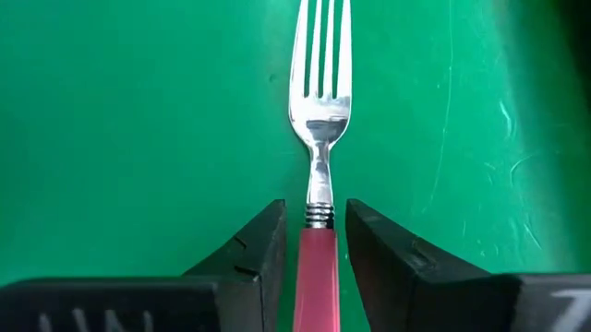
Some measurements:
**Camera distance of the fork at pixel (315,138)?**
Close to 120 millimeters.

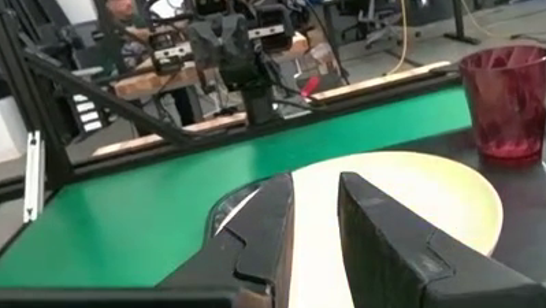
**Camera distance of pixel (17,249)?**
Close to 602 millimeters.

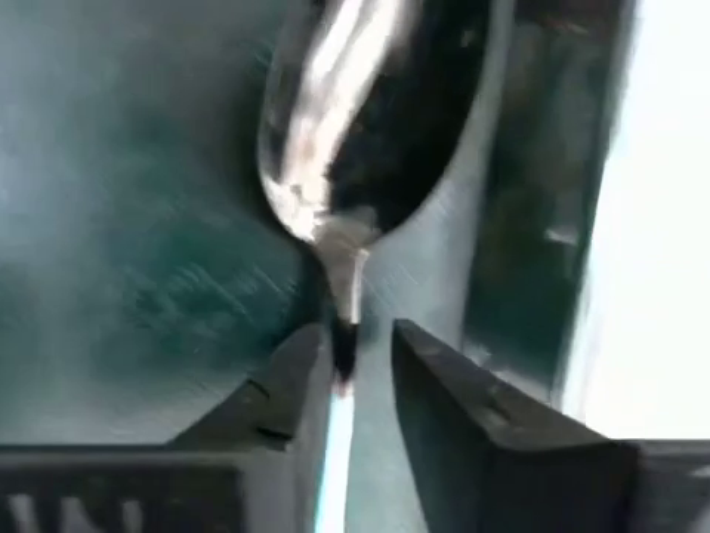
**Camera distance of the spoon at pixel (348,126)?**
Close to 92 millimeters.

